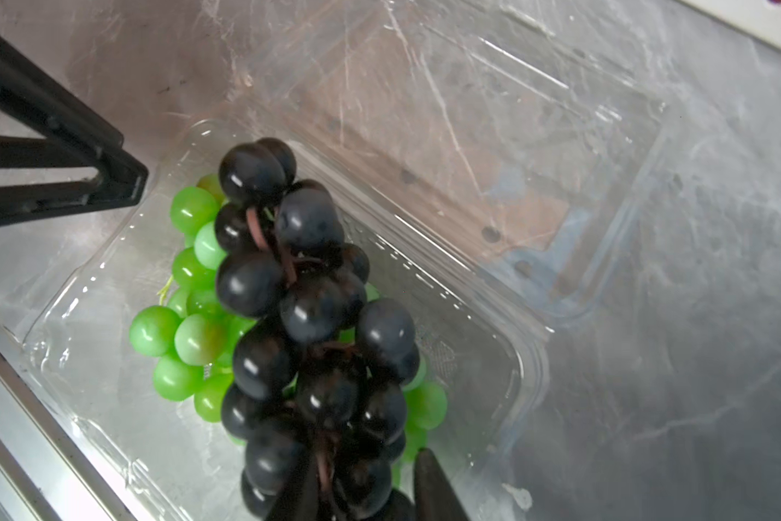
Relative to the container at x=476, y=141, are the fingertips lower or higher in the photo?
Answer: lower
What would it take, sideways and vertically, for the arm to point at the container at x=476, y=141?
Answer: 58 mm to the right / 53 mm up
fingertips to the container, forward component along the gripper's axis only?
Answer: 141 mm
